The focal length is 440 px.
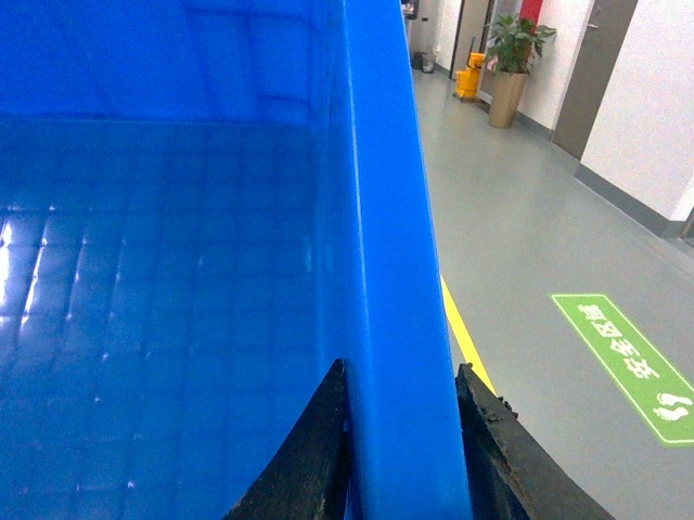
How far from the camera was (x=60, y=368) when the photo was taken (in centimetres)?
21.3

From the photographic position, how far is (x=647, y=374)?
1.654 metres

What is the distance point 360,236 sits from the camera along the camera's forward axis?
8.1cm

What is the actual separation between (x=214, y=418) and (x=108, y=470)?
0.160 feet

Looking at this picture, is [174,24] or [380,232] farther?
[174,24]

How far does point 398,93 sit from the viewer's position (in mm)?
95

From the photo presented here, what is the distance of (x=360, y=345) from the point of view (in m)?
0.076

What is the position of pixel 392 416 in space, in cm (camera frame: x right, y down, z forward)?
(0.6, 2.3, 6.9)

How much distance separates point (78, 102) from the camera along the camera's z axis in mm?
262

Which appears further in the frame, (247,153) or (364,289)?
(247,153)

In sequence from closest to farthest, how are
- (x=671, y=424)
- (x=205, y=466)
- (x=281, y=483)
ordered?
(x=281, y=483)
(x=205, y=466)
(x=671, y=424)

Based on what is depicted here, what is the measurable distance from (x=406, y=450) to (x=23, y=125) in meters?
0.313

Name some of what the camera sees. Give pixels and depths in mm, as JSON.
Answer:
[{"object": "green safety-zone marking", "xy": [630, 363], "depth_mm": 1704}]

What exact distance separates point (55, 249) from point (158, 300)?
6.7cm

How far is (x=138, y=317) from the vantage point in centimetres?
22.4

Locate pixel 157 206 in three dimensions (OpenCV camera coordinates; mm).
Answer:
(-112, -36, 248)

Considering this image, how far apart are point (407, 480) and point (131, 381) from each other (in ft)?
0.609

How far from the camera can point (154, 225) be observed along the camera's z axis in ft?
0.798
